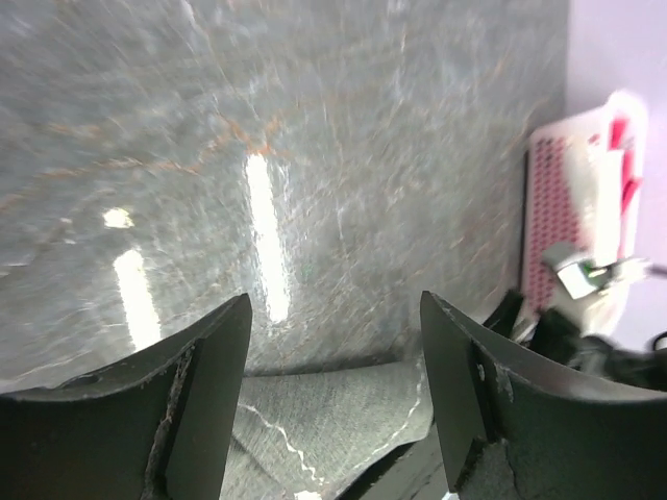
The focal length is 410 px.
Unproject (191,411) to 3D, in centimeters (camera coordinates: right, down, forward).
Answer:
(-3.3, 3.6, 9.0)

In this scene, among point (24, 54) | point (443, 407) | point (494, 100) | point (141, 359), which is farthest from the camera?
point (494, 100)

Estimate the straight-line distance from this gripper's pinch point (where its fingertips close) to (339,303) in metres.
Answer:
0.18

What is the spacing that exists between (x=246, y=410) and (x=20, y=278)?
13.0 centimetres

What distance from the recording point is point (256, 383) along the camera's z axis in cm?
25.5

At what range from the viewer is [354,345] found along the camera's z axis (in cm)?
34.7

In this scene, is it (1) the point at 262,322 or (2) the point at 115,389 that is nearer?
(2) the point at 115,389

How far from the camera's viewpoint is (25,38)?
0.545 ft

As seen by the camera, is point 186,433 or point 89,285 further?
point 89,285

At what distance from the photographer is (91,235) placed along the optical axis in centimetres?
19.2

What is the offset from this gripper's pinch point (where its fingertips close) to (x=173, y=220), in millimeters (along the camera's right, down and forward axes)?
(-88, -36, 71)

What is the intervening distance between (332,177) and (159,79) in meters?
0.13

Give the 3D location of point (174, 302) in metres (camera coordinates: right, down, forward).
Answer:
(-0.091, 0.028, 0.226)

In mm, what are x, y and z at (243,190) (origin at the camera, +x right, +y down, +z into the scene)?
(-59, -38, 249)

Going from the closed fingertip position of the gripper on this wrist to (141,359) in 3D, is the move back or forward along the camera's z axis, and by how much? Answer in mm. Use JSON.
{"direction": "back", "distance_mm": 63}

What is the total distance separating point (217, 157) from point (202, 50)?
5.7 centimetres

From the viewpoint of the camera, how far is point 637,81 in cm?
63.7

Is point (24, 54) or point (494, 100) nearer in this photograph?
point (24, 54)

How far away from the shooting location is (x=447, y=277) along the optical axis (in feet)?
1.48

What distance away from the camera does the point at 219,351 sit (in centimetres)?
11.0

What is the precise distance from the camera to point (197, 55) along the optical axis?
21.8 centimetres

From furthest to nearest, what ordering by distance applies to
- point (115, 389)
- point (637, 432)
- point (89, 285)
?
point (89, 285)
point (115, 389)
point (637, 432)

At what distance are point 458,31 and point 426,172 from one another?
147mm

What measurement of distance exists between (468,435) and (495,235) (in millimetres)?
473

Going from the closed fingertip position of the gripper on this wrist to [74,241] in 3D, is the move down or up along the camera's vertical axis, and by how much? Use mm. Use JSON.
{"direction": "up", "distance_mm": 23}

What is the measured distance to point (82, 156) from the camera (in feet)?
0.61

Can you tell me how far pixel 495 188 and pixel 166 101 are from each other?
0.41m
